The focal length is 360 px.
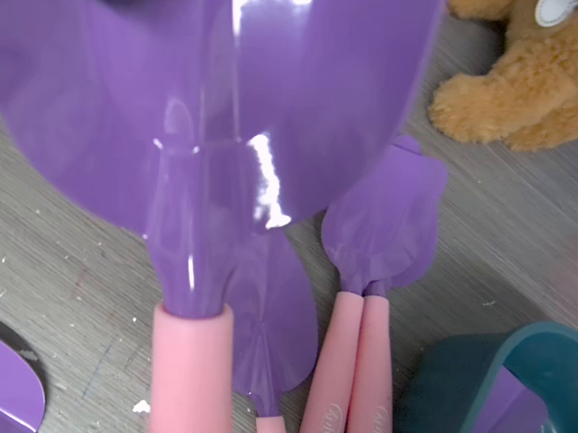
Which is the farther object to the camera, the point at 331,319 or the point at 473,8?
the point at 473,8

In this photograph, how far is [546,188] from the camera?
1.210 ft

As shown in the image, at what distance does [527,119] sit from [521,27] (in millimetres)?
66

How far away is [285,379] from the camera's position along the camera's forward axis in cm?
22.0

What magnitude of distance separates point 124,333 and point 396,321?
19.2 centimetres

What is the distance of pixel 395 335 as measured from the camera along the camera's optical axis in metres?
0.278

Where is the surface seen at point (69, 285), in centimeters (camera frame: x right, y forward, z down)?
(-13.0, 18.7, 3.8)

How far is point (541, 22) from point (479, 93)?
0.049 metres

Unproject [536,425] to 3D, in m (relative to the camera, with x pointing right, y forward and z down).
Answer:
(0.169, 0.297, 0.141)

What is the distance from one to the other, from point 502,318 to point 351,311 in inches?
5.58

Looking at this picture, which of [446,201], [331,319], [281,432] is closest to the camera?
[281,432]

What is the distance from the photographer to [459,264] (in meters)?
0.314

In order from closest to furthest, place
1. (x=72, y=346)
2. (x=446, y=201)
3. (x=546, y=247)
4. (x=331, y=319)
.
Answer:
(x=72, y=346) < (x=331, y=319) < (x=446, y=201) < (x=546, y=247)

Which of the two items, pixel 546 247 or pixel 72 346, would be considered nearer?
pixel 72 346

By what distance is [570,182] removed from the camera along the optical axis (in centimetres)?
38.2

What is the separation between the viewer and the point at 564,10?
0.985 feet

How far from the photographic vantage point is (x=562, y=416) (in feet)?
0.973

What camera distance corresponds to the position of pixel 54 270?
0.185m

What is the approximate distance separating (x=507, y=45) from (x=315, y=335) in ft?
0.854

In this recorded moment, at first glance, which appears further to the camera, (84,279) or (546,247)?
(546,247)

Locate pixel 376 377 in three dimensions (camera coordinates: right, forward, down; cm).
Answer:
(5.2, 23.8, 9.5)

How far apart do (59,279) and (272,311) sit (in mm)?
132

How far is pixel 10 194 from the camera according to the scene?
183 millimetres
